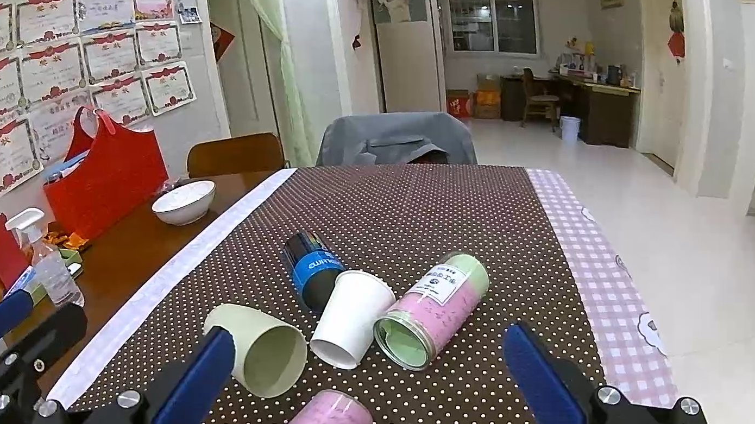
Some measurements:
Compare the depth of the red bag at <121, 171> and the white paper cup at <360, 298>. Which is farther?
I'd go with the red bag.
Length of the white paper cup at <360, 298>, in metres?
It comes to about 0.105 metres.
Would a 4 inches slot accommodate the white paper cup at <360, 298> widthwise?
Yes.
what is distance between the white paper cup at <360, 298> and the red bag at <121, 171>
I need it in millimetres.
My estimate is 911 millimetres.
